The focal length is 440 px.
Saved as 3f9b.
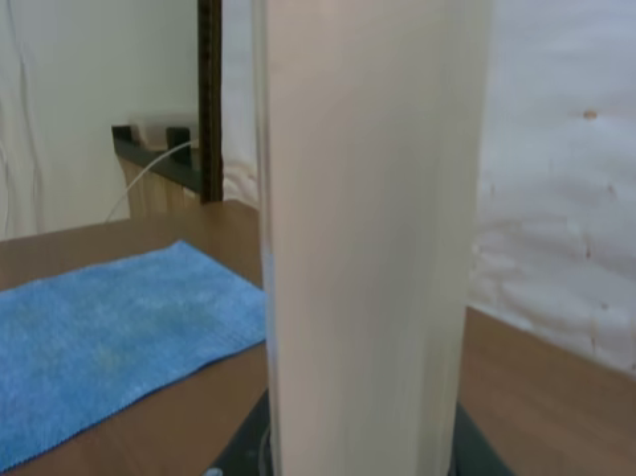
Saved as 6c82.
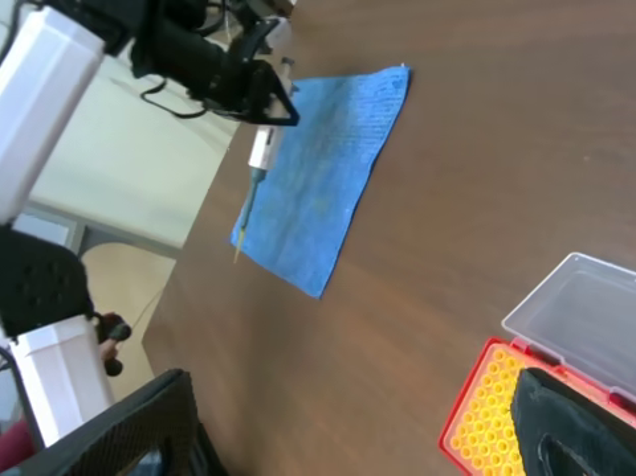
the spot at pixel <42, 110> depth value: 39 cm
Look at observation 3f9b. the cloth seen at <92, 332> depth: 49 cm
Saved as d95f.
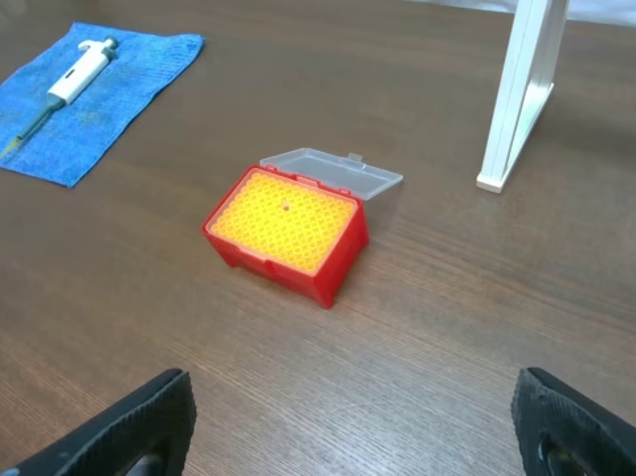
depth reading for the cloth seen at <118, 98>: 64 cm
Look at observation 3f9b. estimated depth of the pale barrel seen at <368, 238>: 6 cm
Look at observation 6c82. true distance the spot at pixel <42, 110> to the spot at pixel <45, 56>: 5 cm
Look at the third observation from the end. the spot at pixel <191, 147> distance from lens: 126 cm
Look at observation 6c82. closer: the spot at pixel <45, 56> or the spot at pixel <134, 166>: the spot at pixel <45, 56>
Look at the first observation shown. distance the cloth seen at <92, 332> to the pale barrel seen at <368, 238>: 51 cm
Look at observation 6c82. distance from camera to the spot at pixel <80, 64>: 41 cm
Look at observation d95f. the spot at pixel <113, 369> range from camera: 40 cm
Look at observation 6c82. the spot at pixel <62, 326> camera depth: 39 cm
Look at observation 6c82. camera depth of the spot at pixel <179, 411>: 9 cm
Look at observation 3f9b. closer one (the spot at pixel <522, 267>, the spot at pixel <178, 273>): the spot at pixel <522, 267>
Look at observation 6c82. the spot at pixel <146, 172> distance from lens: 160 cm
